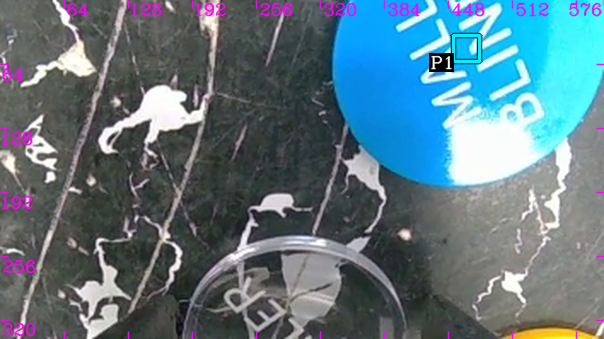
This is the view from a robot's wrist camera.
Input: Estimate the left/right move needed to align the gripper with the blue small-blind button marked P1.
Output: Approximately 3.1 cm right.
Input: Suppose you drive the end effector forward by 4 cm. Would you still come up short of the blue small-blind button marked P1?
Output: No
